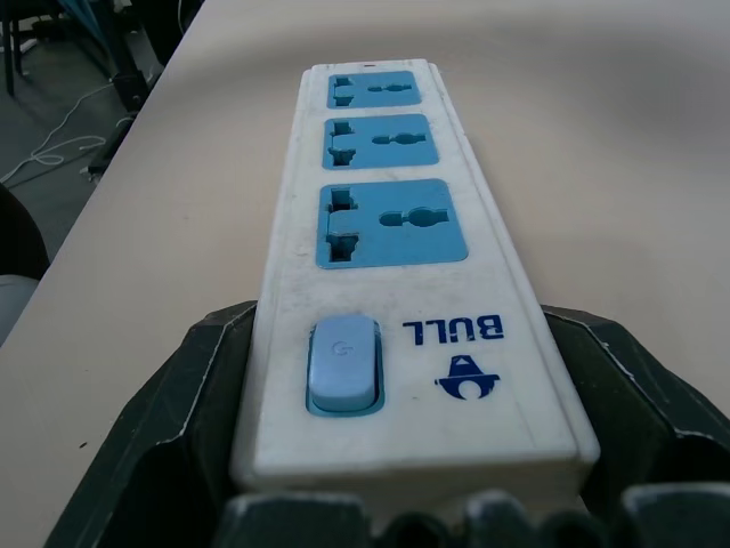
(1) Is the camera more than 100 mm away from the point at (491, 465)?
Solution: Nope.
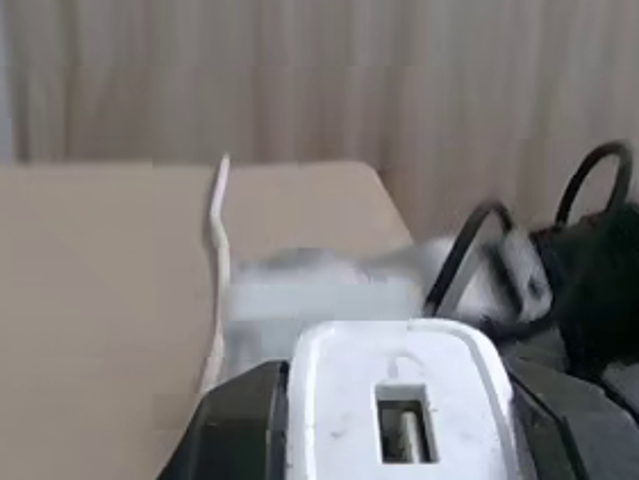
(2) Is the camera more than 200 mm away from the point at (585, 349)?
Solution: Yep.
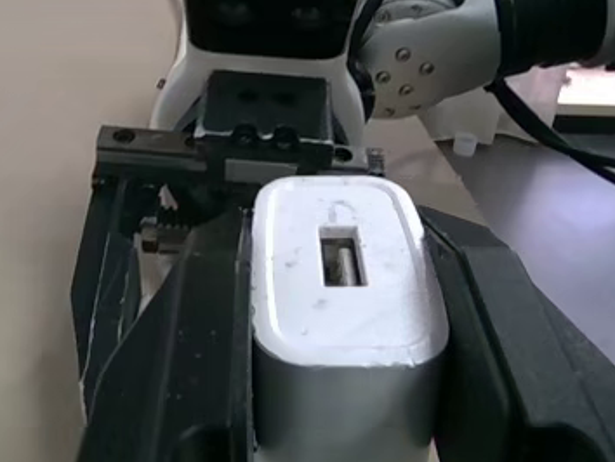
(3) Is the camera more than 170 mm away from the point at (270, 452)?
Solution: Nope.
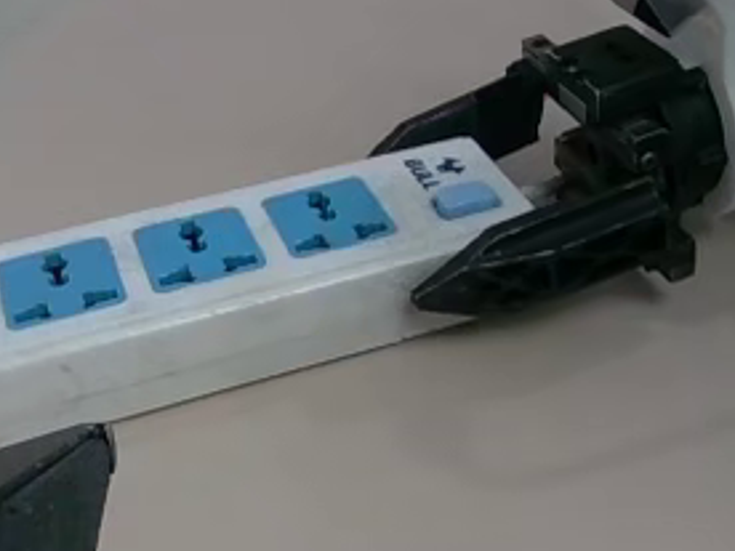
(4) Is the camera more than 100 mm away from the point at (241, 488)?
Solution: Yep.
